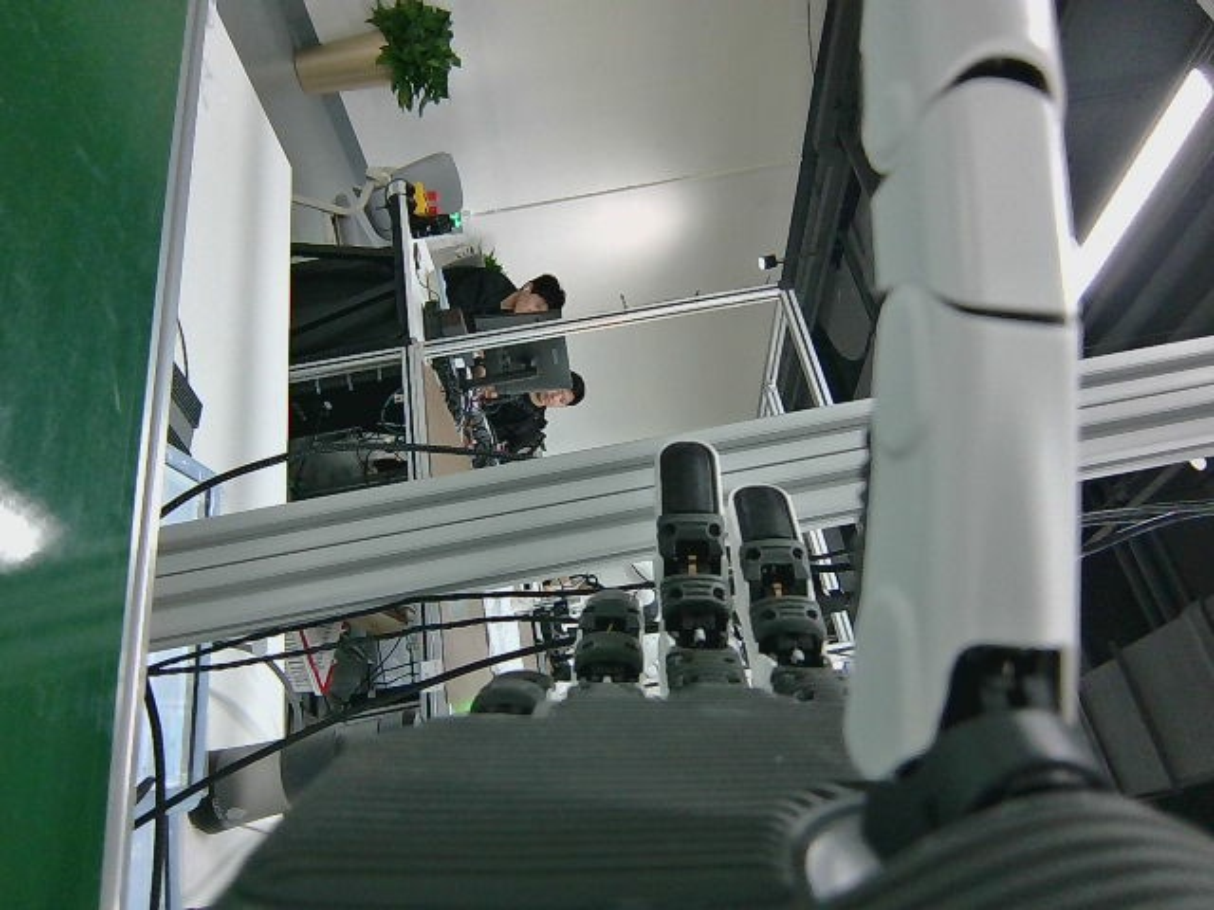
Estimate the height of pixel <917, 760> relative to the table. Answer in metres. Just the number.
0.178
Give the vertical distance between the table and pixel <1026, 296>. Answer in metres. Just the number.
0.193
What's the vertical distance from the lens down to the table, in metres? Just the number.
0.153
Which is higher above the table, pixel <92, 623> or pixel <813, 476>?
pixel <813, 476>
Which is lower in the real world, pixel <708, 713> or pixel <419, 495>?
pixel <419, 495>
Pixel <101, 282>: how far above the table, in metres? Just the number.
0.000
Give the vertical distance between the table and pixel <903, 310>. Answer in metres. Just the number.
0.185
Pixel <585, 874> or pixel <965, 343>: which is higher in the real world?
pixel <965, 343>
